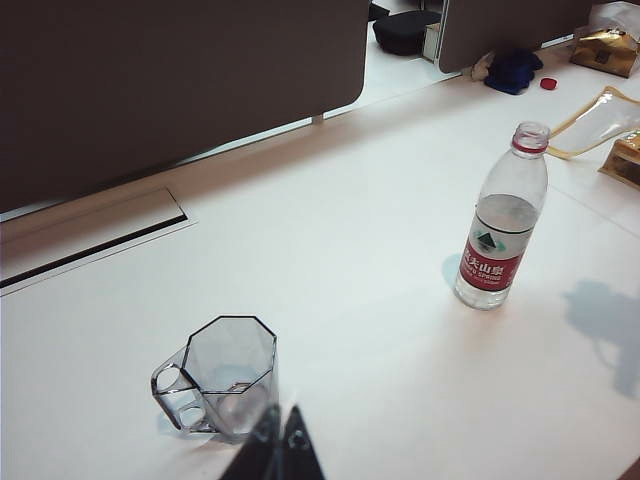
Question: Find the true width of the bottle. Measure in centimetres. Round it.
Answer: 6 cm

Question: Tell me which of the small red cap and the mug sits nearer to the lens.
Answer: the mug

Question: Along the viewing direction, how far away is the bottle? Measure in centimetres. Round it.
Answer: 46 cm

